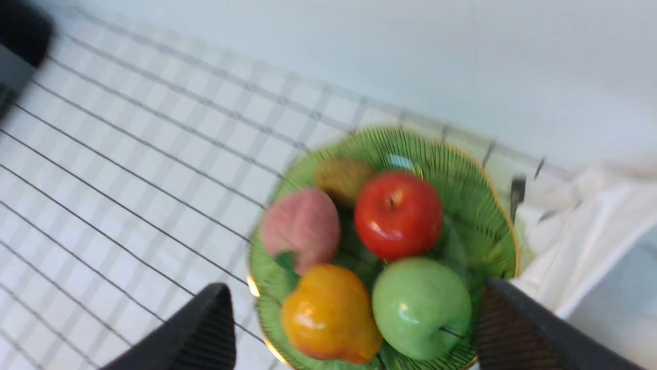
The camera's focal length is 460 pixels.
**Checking: how far is the surface at (29, 21) from the surface at (482, 192)?**
Roughly 0.709 meters.

**Estimate the distance that separates the surface at (6, 148) and the surface at (281, 108).**
Roughly 0.414 meters.

**Can you estimate how far the surface at (504, 123) is from the surface at (215, 244)?**
Roughly 0.322 meters.

**What's the distance to the surface at (281, 108) from the camera position?**
Roughly 0.534 meters.

**Quick one: depth of the surface at (6, 148)?**
Roughly 0.650 meters.

